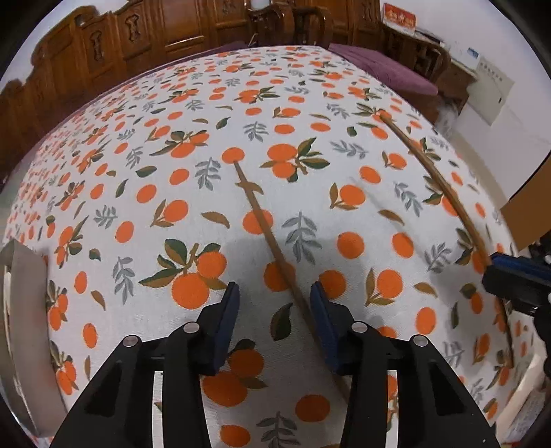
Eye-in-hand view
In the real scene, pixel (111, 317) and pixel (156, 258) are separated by 6.2 centimeters, point to point.
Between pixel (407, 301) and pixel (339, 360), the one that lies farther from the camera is pixel (407, 301).
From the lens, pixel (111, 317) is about 11.5 centimeters away.
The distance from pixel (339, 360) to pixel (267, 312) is 6.4 centimeters.
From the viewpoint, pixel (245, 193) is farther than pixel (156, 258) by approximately 2.5 centimeters.
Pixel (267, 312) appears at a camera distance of 12.3 centimeters.
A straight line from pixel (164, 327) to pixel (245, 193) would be 11.5 centimeters long.
